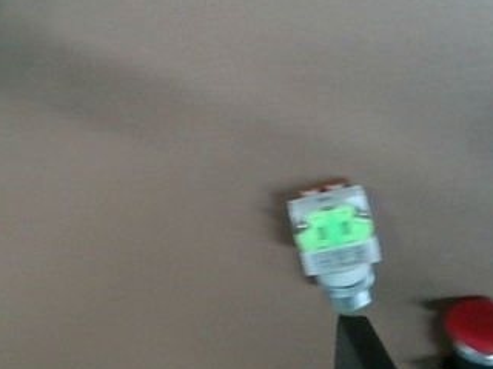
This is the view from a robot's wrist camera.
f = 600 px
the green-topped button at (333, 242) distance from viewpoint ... 294 millimetres.
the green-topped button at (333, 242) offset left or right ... Right 76 millimetres.
